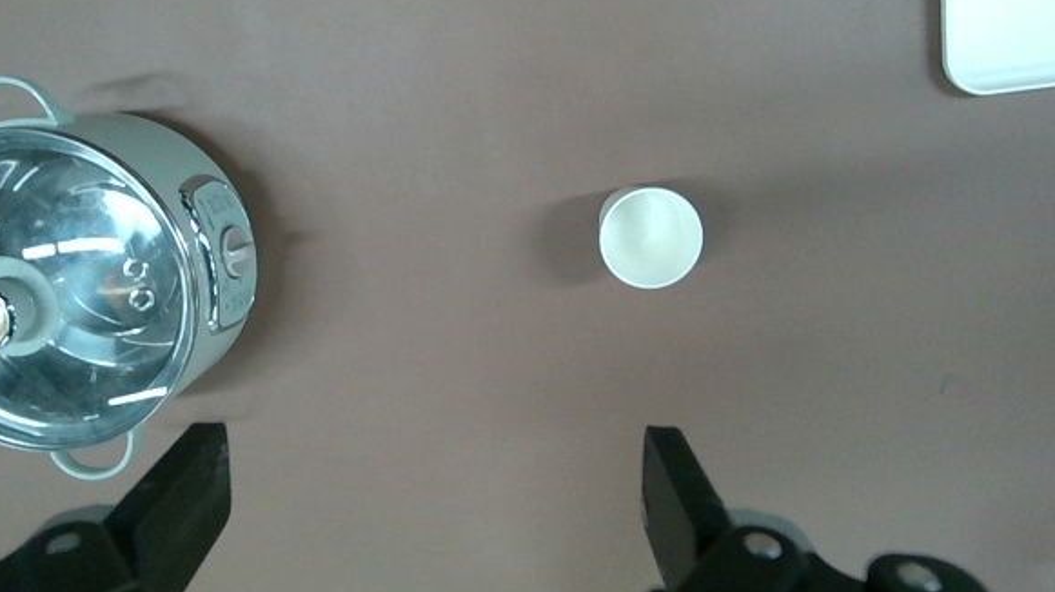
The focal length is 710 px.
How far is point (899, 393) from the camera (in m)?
0.626
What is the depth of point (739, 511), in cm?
65.0
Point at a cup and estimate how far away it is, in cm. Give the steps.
Pixel: (649, 227)
Opposite edges: (600, 237), (701, 237)
Size in pixels = 701 - 600 = 101 px
True size ≈ 7.5 cm
Distance from the camera = focal length * true size / size in pixels = 710 * 7.5 / 101 = 52.7 cm
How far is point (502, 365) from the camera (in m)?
0.639
